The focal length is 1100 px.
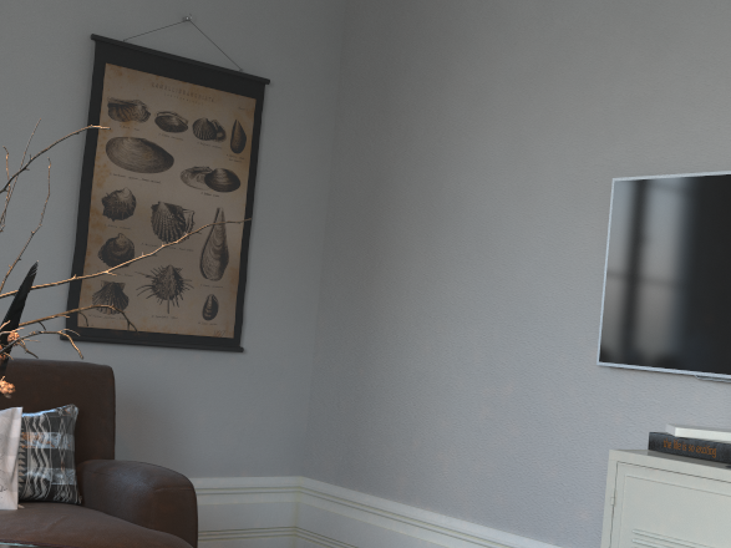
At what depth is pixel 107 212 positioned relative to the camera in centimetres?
415

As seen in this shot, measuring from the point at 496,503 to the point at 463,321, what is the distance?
68 cm

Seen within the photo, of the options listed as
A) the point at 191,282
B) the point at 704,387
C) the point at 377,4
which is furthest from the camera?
the point at 377,4

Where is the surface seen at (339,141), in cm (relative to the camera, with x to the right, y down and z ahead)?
(-11, -58, 482)

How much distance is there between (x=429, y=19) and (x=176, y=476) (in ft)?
7.20

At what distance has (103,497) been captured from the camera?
322 cm

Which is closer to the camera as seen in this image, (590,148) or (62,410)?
(62,410)

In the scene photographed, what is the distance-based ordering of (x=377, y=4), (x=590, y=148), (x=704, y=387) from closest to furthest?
(x=704, y=387)
(x=590, y=148)
(x=377, y=4)

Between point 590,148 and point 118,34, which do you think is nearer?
point 590,148

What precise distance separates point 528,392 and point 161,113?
5.78ft

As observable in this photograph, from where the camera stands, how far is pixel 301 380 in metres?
4.77

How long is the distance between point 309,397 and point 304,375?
0.10m

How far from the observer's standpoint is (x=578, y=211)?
12.2 ft

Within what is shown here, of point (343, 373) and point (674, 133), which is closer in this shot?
point (674, 133)

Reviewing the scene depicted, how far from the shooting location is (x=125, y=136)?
4.18 metres

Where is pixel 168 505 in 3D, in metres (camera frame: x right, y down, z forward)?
(-0.55, 0.64, 3.07)

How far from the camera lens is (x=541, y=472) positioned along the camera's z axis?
3.74 metres

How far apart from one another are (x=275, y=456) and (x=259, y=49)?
171cm

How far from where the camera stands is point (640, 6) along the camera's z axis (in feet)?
11.9

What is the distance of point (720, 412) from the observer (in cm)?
323

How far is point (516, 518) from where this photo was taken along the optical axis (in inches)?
150

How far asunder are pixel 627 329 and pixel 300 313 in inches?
66.7

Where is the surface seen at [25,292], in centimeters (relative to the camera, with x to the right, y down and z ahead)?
(-56, 3, 182)
